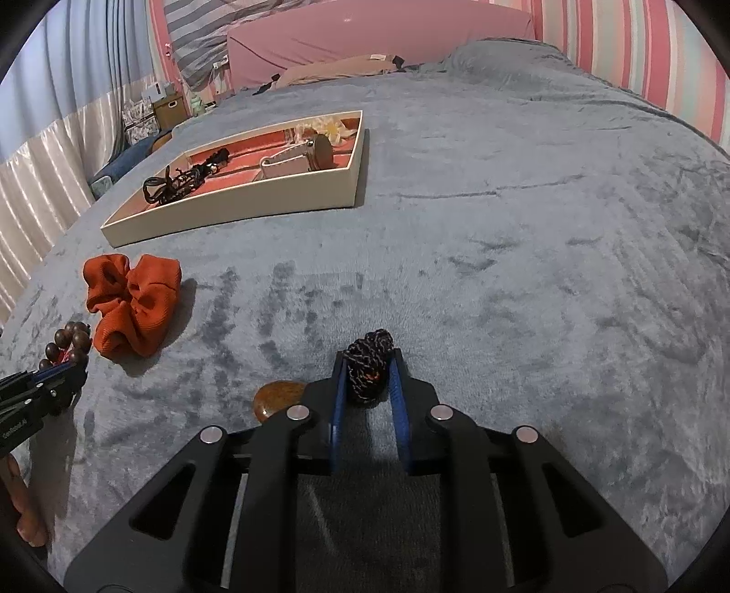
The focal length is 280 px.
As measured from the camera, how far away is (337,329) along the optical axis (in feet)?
0.48

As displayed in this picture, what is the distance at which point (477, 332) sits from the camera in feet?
0.44

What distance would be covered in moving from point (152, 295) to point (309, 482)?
0.14m

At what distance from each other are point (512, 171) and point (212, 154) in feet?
1.51

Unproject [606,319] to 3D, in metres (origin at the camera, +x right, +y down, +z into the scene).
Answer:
(0.144, 0.018, 0.122)

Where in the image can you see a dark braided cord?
(368, 365)

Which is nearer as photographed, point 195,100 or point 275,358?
point 275,358

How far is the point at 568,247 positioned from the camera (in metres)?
0.17

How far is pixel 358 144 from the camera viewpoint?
10.10 inches

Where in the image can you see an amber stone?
(278, 397)

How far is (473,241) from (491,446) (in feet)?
0.48

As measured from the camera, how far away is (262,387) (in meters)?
0.12

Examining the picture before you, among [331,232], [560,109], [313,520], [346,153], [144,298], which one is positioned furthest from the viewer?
[560,109]

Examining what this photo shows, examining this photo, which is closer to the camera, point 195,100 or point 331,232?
point 331,232

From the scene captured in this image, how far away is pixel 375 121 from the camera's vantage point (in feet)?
1.35

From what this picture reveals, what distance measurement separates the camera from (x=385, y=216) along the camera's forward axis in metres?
0.21

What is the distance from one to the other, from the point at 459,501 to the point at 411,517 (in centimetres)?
5.8

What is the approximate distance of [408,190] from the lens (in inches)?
9.30

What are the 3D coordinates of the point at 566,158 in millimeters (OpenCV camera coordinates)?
(263, -173, 268)
